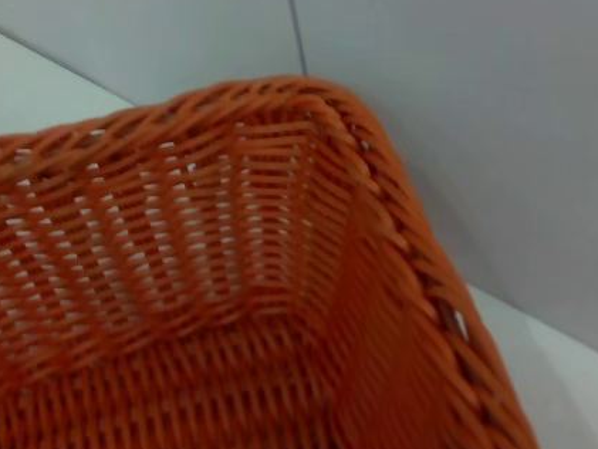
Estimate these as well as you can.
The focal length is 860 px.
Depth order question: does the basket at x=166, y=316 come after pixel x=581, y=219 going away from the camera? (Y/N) Y
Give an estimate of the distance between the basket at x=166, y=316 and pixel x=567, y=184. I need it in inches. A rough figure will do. approximately 7 inches
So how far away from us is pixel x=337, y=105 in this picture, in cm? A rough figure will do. approximately 30 centimeters
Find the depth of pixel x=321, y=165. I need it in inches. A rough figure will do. approximately 12 inches
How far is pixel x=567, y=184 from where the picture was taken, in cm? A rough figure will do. approximately 28 centimeters
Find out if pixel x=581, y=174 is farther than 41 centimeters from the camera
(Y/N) N
